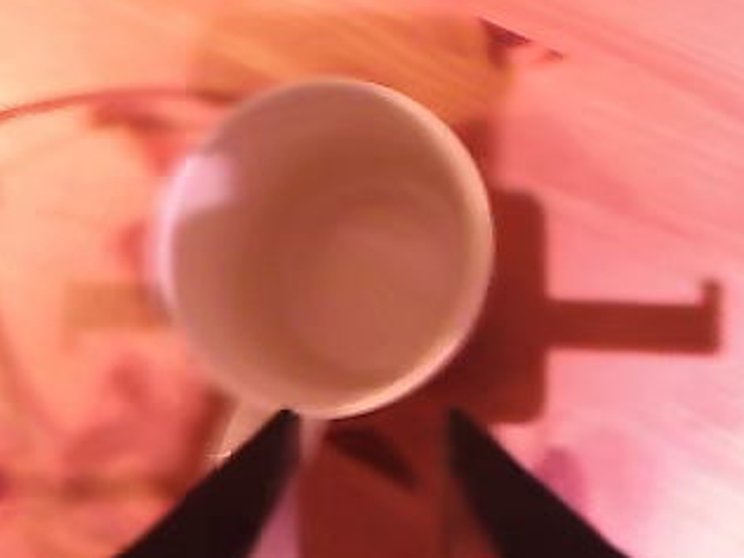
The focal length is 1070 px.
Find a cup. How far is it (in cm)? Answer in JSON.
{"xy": [323, 231], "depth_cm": 34.0}
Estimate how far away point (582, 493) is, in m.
0.312
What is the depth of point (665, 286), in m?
0.315
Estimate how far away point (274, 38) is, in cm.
35.4
